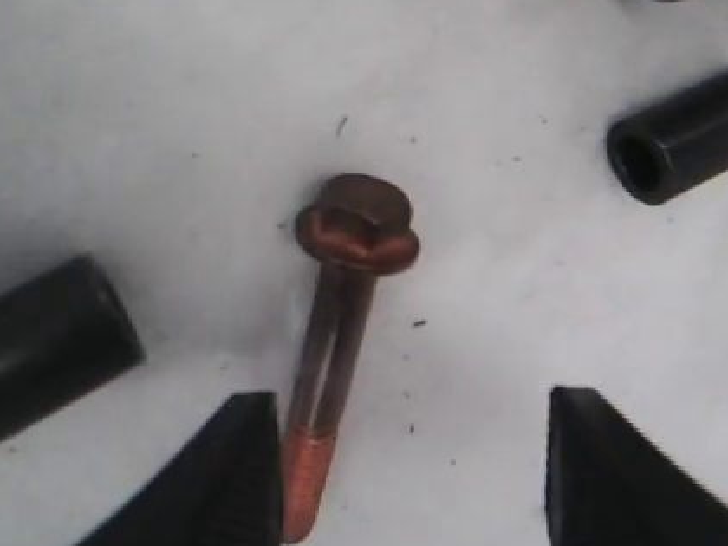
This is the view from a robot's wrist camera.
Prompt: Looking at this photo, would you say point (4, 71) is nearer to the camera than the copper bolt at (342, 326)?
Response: yes

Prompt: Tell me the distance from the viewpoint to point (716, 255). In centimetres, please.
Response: Approximately 19.9 centimetres.

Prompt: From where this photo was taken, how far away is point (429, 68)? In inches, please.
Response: 5.5 inches, roughly.

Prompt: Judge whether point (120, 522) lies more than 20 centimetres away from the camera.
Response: no

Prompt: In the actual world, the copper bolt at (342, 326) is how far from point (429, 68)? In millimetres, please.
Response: That's roughly 46 millimetres.

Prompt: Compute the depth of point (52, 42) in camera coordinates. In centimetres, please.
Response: Looks like 11.3 centimetres.

